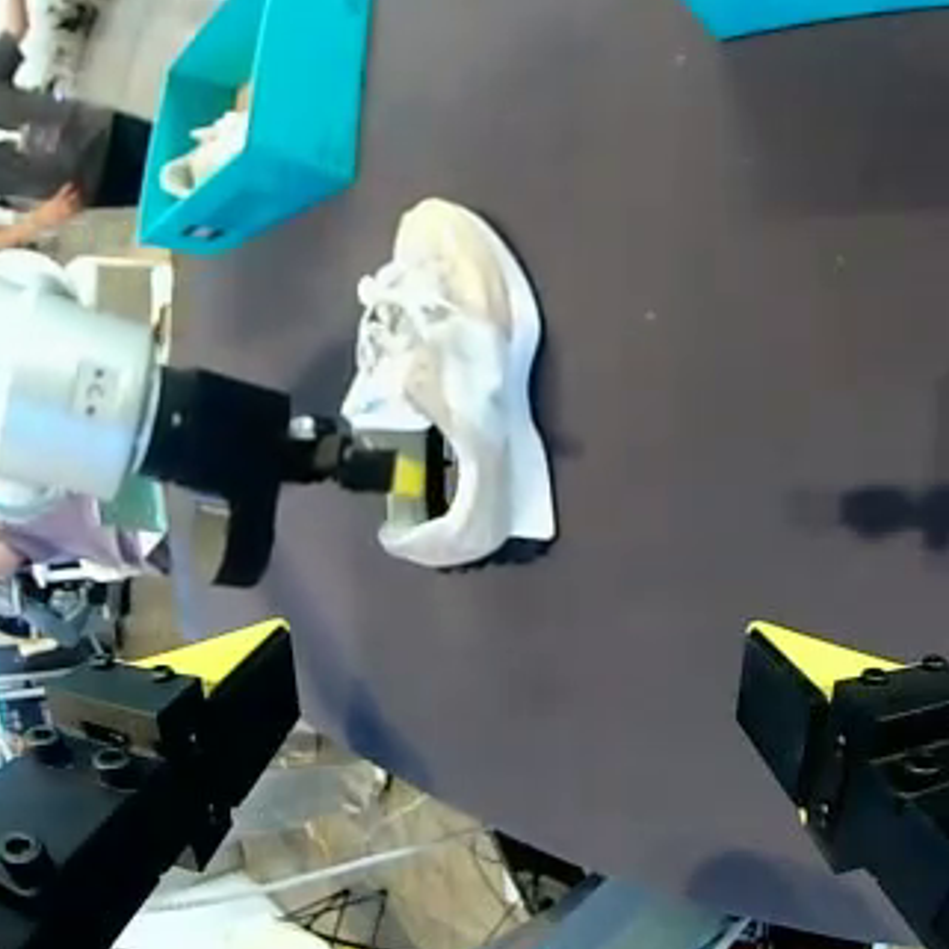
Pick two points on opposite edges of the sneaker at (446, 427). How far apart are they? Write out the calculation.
Actual span ≈ 27.3 cm
Edge pixels: (428, 199), (457, 565)
Span in the image = √((457 - 428)² + (565 - 199)²) = 367 px
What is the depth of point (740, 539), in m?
0.367
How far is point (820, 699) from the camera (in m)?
0.075
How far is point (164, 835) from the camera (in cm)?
5.4
